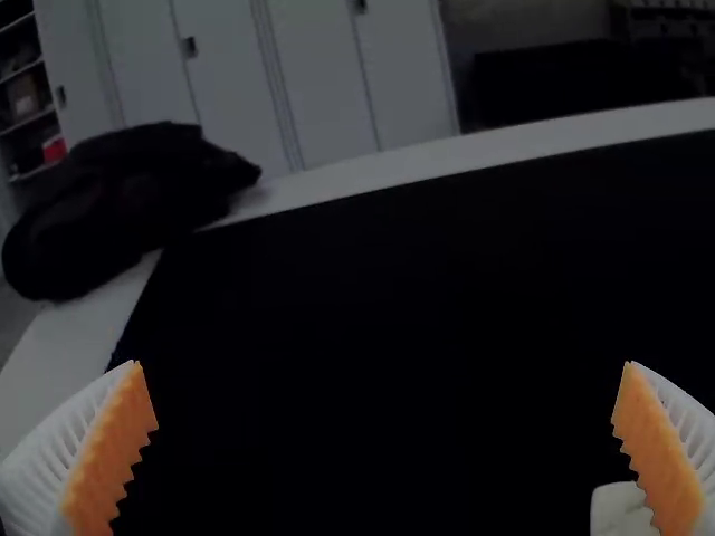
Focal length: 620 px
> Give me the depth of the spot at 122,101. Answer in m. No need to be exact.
about 3.3 m
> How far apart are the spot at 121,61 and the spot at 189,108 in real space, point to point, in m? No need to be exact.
about 0.6 m
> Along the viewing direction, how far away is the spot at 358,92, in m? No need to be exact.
about 3.5 m
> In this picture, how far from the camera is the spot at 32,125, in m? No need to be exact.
about 3.5 m
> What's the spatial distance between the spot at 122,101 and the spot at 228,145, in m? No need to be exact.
about 0.8 m
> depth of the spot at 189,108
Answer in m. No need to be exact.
about 3.4 m
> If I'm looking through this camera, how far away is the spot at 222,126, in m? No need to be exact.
about 3.5 m
